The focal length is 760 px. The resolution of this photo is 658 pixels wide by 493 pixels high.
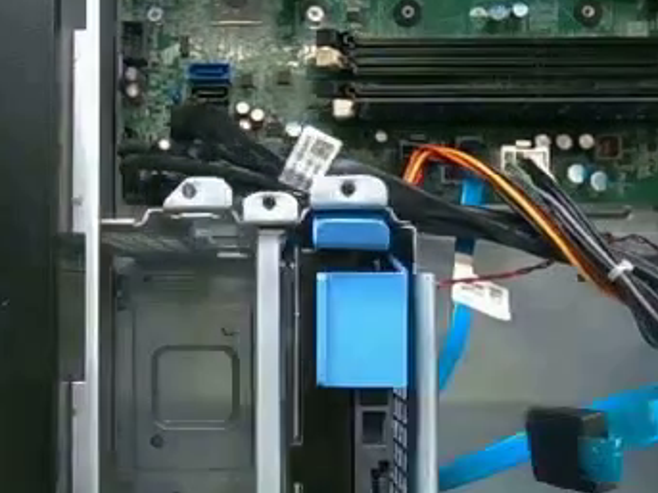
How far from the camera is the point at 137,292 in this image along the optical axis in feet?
1.056

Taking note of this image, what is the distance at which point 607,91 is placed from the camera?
0.321m

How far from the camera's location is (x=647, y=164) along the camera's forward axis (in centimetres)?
33.3

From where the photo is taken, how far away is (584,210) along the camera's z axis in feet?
1.084

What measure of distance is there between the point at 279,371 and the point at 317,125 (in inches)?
6.18

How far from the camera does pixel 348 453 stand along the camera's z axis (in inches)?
7.03

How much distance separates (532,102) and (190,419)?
19.1cm

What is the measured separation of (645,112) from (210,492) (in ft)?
0.778

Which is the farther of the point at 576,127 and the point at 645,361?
the point at 645,361

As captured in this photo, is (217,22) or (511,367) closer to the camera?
(217,22)

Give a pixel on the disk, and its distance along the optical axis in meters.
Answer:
(359, 327), 0.174 meters

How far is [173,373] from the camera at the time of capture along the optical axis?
0.322 m

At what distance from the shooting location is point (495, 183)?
0.278 meters

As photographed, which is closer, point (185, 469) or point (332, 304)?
point (332, 304)

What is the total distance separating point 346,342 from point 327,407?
1.8 cm

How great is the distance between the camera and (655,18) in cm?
33.4

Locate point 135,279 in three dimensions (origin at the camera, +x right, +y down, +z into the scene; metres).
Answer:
(-0.084, 0.014, 0.322)

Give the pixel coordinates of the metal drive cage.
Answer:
(185, 384)

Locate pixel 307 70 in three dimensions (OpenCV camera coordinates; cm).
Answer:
(-0.9, -7.3, 31.9)
